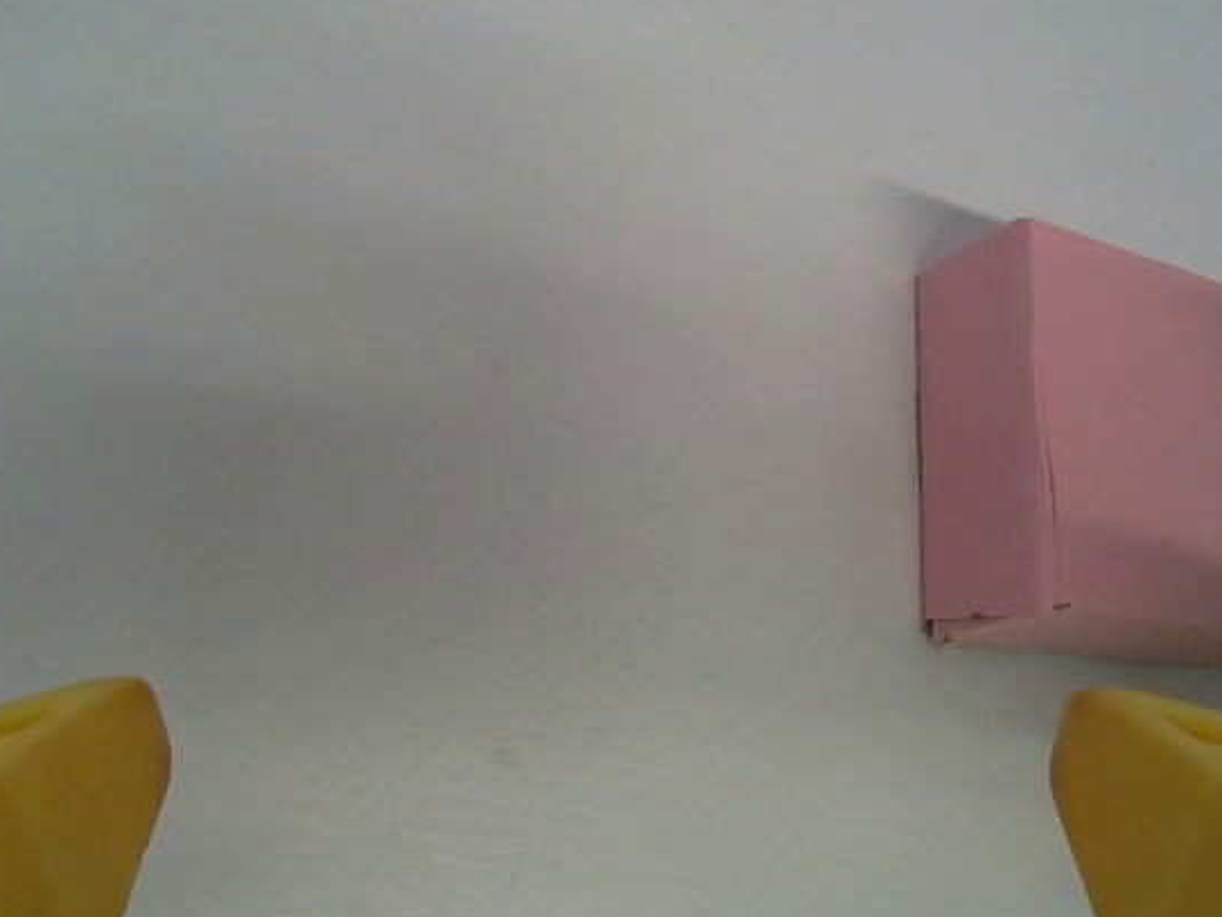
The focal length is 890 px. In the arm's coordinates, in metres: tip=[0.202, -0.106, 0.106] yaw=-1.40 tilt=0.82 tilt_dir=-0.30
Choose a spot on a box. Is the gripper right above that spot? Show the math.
Box: at (1141, 448)
Spot straight below the gripper: (416, 679)
Offset right in the image ≈ 0.161 m
Offset up in the image ≈ 0.052 m
Image right, in the arm's axes = (cos(yaw), sin(yaw)) = (cos(-1.40), sin(-1.40)) = (0.170, -0.985)
Image up, in the arm's axes = (-sin(yaw), cos(yaw)) = (0.985, 0.170)
Move = offset right × image right + offset up × image up = 0.161 × (0.170, -0.985) + 0.052 × (0.985, 0.170) = (0.079, -0.150) m
Target = tip + move = (0.202, -0.106) + (0.079, -0.150) = (0.281, -0.256) m
Length of the move = √(0.079² + (-0.150)²) = 0.170 m
Lined up (within 0.02 m)? 0.170 ≥ 0.02, so no
